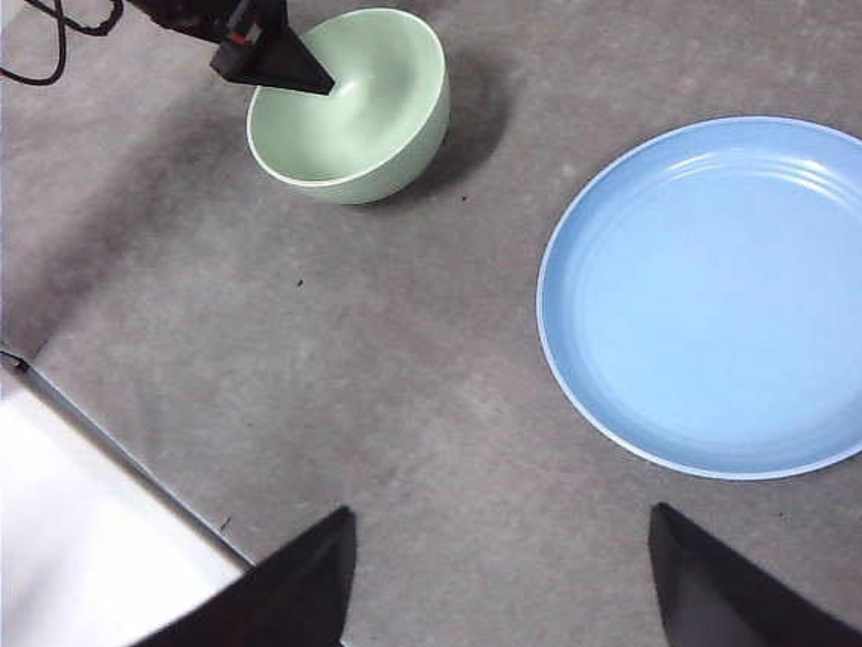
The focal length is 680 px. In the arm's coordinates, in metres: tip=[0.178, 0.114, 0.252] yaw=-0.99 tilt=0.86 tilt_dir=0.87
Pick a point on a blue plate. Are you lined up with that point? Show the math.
Blue plate: pixel (750, 282)
Spot straight below the gripper: (653, 631)
Error right in the picture ≈ 0.067 m
Error up in the picture ≈ 0.171 m
Picture right, in the arm's axes = (cos(yaw), sin(yaw)) = (cos(-0.99), sin(-0.99)) = (0.549, -0.836)
Picture up, in the arm's axes = (-sin(yaw), cos(yaw)) = (0.836, 0.549)
Move = error right × picture right + error up × picture up = 0.067 × (0.549, -0.836) + 0.171 × (0.836, 0.549) = (0.180, 0.038) m
Target = tip + move = (0.178, 0.114) + (0.180, 0.038) = (0.358, 0.152) m
Length of the move = √(0.180² + 0.038²) = 0.184 m
Lined up (within 0.02 m)? 0.184 ≥ 0.02, so no
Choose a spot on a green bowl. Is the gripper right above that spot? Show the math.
Green bowl: pixel (351, 145)
Spot straight below the gripper: (653, 631)
Error right in the picture ≈ -0.177 m
Error up in the picture ≈ 0.319 m
Picture right, in the arm's axes = (cos(yaw), sin(yaw)) = (cos(-0.99), sin(-0.99)) = (0.549, -0.836)
Picture up, in the arm's axes = (-sin(yaw), cos(yaw)) = (0.836, 0.549)
Move = error right × picture right + error up × picture up = -0.177 × (0.549, -0.836) + 0.319 × (0.836, 0.549) = (0.170, 0.323) m
Target = tip + move = (0.178, 0.114) + (0.170, 0.323) = (0.348, 0.437) m
Length of the move = √(0.170² + 0.323²) = 0.365 m
Lined up (within 0.02 m)? 0.365 ≥ 0.02, so no
